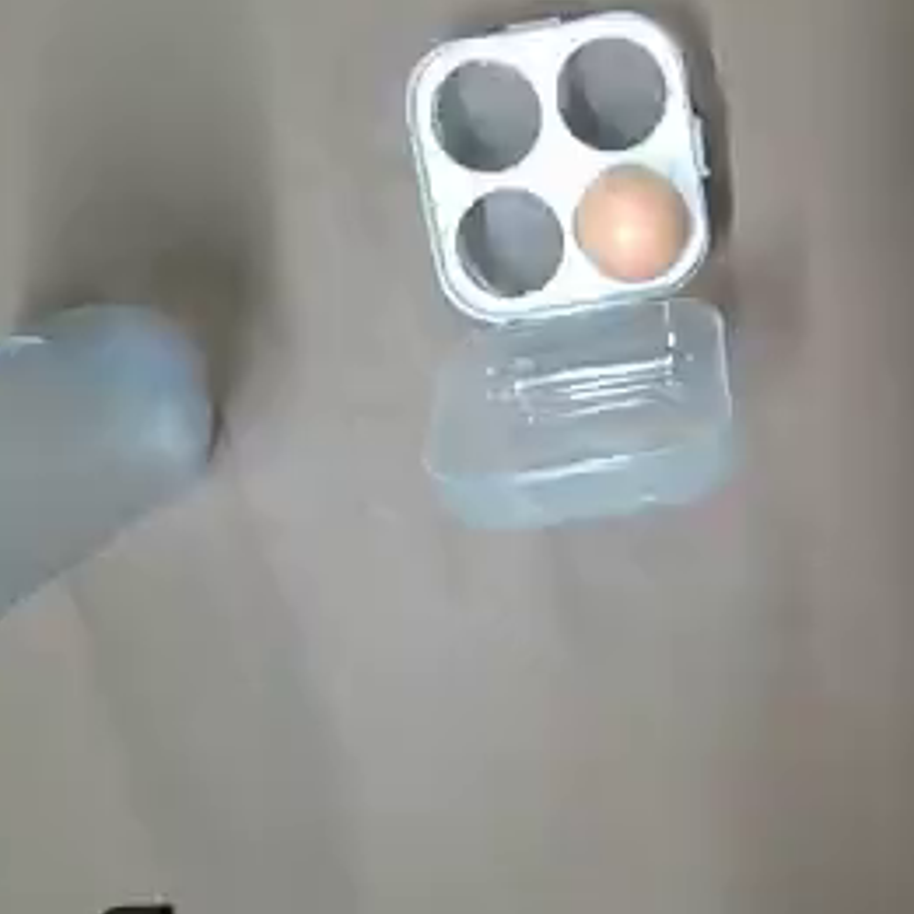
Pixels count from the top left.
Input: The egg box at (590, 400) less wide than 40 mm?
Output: nope
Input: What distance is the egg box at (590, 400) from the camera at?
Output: 507 mm
